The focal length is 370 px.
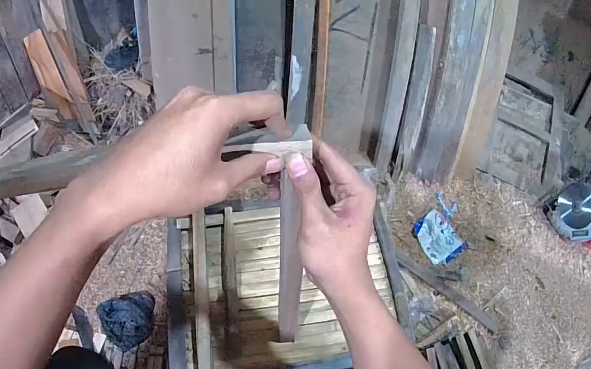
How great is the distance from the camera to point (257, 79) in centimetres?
117.3

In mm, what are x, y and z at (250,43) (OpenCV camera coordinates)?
(-126, -462, 1117)

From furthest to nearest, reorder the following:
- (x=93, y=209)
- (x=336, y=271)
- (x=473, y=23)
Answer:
(x=473, y=23)
(x=336, y=271)
(x=93, y=209)

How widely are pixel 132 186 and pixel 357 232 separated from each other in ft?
0.591

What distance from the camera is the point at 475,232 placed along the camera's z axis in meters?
1.057

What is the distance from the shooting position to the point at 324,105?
1195 millimetres

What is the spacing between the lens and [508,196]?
3.817ft

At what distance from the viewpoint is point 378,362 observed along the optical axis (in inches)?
11.80

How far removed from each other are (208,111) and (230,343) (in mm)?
422

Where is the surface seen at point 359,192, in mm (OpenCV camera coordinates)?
(54, 5, 305)

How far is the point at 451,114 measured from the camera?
1.057 m

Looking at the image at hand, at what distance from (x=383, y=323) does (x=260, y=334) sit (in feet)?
0.944

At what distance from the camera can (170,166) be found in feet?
0.699

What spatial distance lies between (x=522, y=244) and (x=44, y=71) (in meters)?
1.959

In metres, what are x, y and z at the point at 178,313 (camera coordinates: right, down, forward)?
(-0.191, 0.211, 0.547)

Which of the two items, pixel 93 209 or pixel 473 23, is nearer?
pixel 93 209

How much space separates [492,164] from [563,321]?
0.614 metres

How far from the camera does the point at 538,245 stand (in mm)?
1015

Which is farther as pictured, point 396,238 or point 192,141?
point 396,238

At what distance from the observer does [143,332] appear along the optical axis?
0.837m

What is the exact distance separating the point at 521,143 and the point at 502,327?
0.734m

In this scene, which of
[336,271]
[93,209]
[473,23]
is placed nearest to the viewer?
[93,209]
